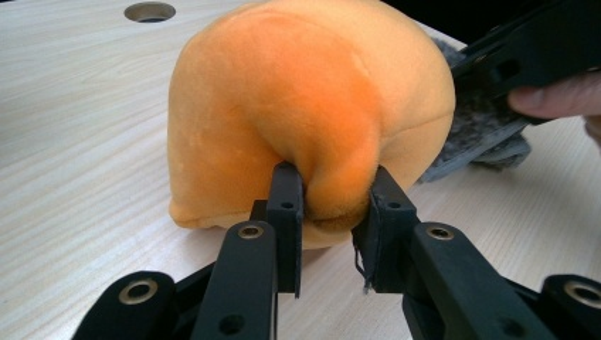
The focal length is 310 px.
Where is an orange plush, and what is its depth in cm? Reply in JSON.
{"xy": [312, 81], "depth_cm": 7.9}
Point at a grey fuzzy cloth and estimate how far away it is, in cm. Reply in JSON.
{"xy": [485, 143], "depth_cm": 17.4}
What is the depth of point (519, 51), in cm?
12.7
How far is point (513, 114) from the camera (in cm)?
16.2
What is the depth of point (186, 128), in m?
0.100
